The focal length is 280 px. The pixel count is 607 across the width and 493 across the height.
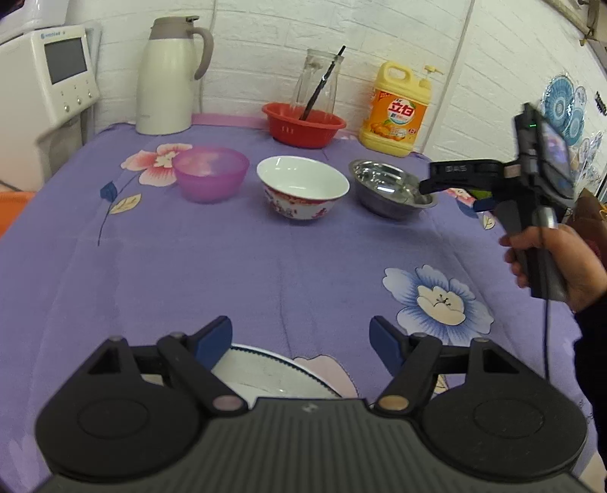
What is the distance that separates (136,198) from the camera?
307 millimetres

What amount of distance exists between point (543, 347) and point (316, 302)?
284mm

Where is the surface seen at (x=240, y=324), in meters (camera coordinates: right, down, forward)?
(-0.058, 0.058, 0.217)

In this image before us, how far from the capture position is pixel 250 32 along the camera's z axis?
1.640ft

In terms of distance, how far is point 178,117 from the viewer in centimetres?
49.5

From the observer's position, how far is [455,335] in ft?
0.845

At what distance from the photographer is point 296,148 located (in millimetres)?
555

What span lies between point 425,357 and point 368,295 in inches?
7.70

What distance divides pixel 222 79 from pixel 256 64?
8.9 centimetres

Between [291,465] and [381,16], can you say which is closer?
[291,465]

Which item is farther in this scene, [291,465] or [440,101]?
[440,101]

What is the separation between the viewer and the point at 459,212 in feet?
1.630

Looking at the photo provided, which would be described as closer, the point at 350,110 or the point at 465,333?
the point at 465,333

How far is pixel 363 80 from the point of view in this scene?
25.28 inches

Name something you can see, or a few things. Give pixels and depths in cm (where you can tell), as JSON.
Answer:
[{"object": "red basket", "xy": [304, 123], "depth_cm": 49.8}, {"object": "glass pitcher", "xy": [317, 82]}, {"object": "white appliance", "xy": [49, 76]}, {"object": "steel bowl", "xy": [391, 193]}, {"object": "yellow detergent bottle", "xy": [398, 110], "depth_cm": 60.3}, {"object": "white thermos jug", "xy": [169, 76], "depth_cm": 42.0}]

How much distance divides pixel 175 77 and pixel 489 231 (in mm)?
687

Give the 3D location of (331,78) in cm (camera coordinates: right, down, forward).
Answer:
(3.7, -35.8, 50.6)

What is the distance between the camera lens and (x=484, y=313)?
11.59 inches
